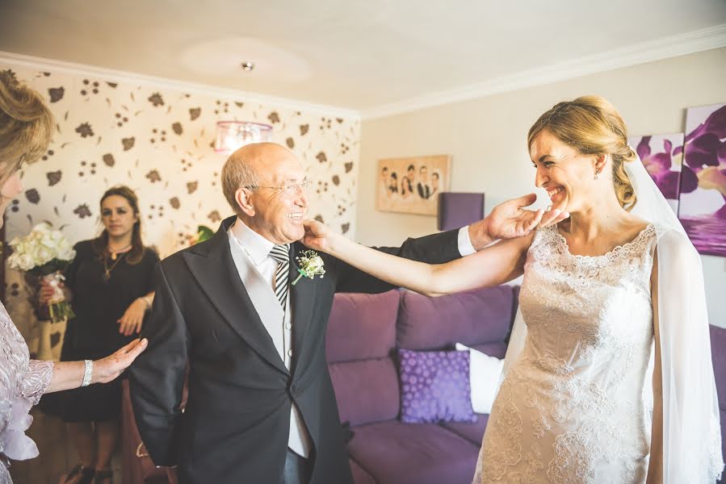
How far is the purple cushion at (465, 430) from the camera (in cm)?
264.3
